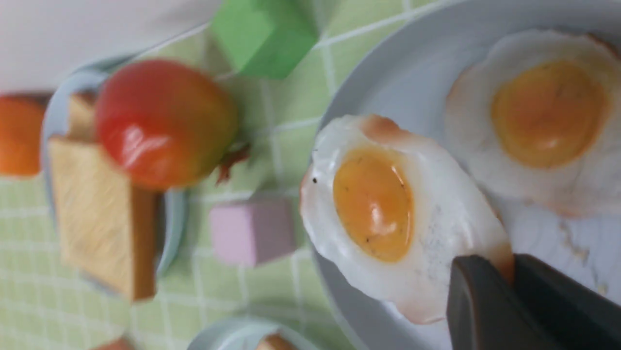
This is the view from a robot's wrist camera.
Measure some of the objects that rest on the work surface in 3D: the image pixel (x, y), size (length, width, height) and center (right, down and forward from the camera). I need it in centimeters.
pink block: [252, 233]; [3.6, 3.5, 3.5]; [-3.3, 3.2, 26.5] cm

